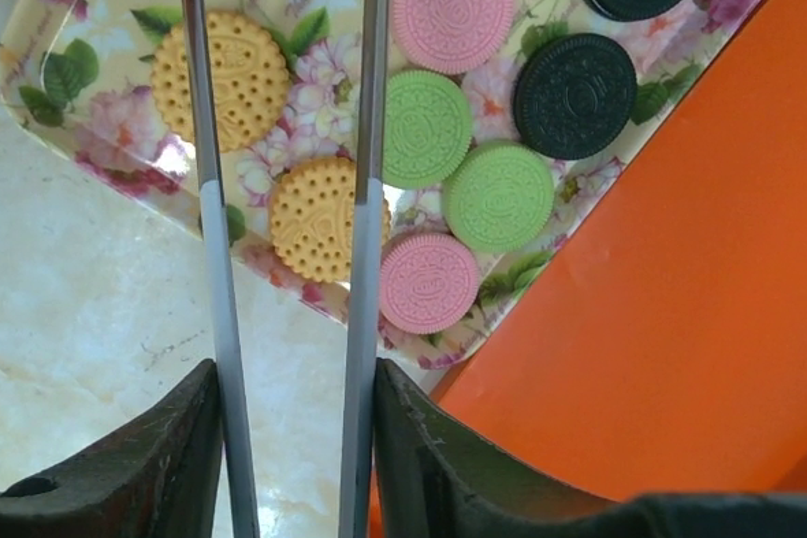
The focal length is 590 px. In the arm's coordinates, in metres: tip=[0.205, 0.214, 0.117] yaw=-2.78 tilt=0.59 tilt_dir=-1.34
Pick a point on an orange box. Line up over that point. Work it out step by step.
Orange box: at (684, 367)
Spot straight below the gripper: (285, 276)
Error right in the image ≈ 0.193 m
Error up in the image ≈ -0.054 m
Image right, in the arm's axes = (cos(yaw), sin(yaw)) = (cos(-2.78), sin(-2.78)) = (-0.935, -0.354)
Image up, in the arm's axes = (-sin(yaw), cos(yaw)) = (0.354, -0.935)
Move = error right × image right + error up × image up = 0.193 × (-0.935, -0.354) + (-0.054) × (0.354, -0.935) = (-0.200, -0.018) m
Goal = tip + move = (0.205, 0.214) + (-0.200, -0.018) = (0.005, 0.196) m
Distance to move = √((-0.200)² + (-0.018)²) = 0.201 m
Lined up before the move (within 0.02 m)? 0.201 ≥ 0.02, so no
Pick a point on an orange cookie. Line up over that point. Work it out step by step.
Orange cookie: at (309, 212)
Spot straight below the gripper: (285, 276)
Error right in the image ≈ 0.010 m
Error up in the image ≈ 0.025 m
Image right, in the arm's axes = (cos(yaw), sin(yaw)) = (cos(-2.78), sin(-2.78)) = (-0.935, -0.354)
Image up, in the arm's axes = (-sin(yaw), cos(yaw)) = (0.354, -0.935)
Move = error right × image right + error up × image up = 0.010 × (-0.935, -0.354) + 0.025 × (0.354, -0.935) = (-0.001, -0.027) m
Goal = tip + move = (0.205, 0.214) + (-0.001, -0.027) = (0.204, 0.187) m
Distance to move = √((-0.001)² + (-0.027)²) = 0.027 m
Lined up before the move (within 0.02 m)? 0.027 ≥ 0.02, so no
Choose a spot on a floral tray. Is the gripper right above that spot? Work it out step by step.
Floral tray: at (96, 11)
Spot straight below the gripper: (285, 276)
Error right in the image ≈ -0.065 m
Error up in the image ≈ 0.096 m
Image right, in the arm's axes = (cos(yaw), sin(yaw)) = (cos(-2.78), sin(-2.78)) = (-0.935, -0.354)
Image up, in the arm's axes = (-sin(yaw), cos(yaw)) = (0.354, -0.935)
Move = error right × image right + error up × image up = -0.065 × (-0.935, -0.354) + 0.096 × (0.354, -0.935) = (0.095, -0.067) m
Goal = tip + move = (0.205, 0.214) + (0.095, -0.067) = (0.300, 0.147) m
Distance to move = √(0.095² + (-0.067)²) = 0.116 m
Lined up (within 0.02 m)? 0.116 ≥ 0.02, so no
